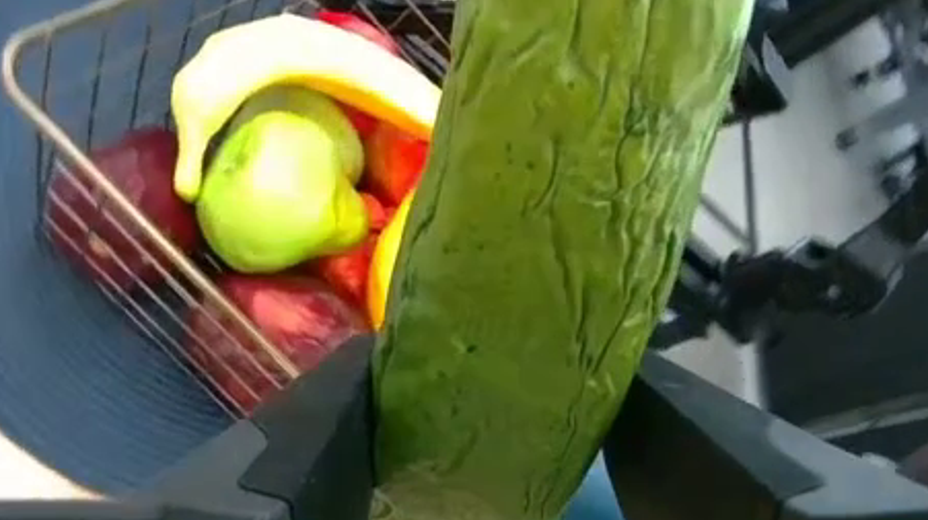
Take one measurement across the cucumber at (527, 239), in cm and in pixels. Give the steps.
Physical size ≈ 3.3 cm
Edge pixels: (410, 213), (675, 274)
Apparent size = √((675 - 410)² + (274 - 213)²) = 272 px
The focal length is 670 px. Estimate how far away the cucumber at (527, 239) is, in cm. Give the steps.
Distance from the camera = focal length × physical size / apparent size = 670 × 3.3 / 272 = 8.1 cm
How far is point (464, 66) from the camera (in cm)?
7.5
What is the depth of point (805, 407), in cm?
203.7
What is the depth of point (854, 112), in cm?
423.9
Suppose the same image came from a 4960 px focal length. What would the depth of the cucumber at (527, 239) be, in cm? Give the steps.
Distance from the camera = focal length × physical size / apparent size = 4960 × 3.3 / 272 = 60.2 cm
